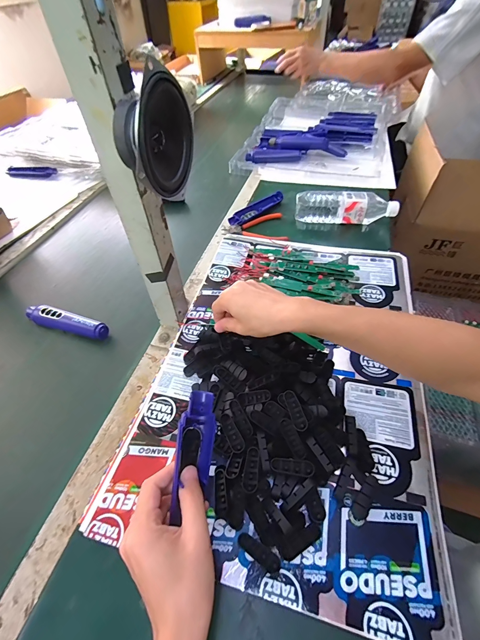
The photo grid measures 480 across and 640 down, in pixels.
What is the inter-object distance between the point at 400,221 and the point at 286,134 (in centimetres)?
49.0

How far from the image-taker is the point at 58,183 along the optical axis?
33.75 inches

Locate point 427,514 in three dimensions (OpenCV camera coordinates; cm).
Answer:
(20.4, 21.2, 32.3)

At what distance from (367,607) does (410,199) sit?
103.6 cm

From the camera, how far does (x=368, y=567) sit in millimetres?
298

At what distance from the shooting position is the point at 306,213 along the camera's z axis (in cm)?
68.5

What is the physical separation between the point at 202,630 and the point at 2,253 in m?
0.768

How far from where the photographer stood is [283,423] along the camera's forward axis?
35.6cm

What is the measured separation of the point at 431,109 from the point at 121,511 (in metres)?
1.544

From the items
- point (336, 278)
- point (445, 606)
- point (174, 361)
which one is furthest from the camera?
point (336, 278)

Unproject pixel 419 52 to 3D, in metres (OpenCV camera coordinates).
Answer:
(0.582, -0.871, 0.956)

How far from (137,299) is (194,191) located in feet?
1.358

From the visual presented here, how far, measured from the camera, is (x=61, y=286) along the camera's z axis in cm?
62.1

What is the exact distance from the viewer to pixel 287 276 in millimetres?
508

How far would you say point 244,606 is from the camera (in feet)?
0.958

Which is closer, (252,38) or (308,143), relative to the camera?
(308,143)

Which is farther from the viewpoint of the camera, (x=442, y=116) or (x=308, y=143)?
(x=442, y=116)

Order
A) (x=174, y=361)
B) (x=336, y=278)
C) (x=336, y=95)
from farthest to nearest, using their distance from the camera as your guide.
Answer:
1. (x=336, y=95)
2. (x=336, y=278)
3. (x=174, y=361)

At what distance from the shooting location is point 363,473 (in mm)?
352

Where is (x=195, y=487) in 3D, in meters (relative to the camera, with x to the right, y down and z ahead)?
(-0.044, 0.162, 0.285)

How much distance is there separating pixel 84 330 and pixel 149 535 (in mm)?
356

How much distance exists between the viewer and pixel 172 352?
0.470 meters

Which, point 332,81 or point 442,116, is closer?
point 442,116
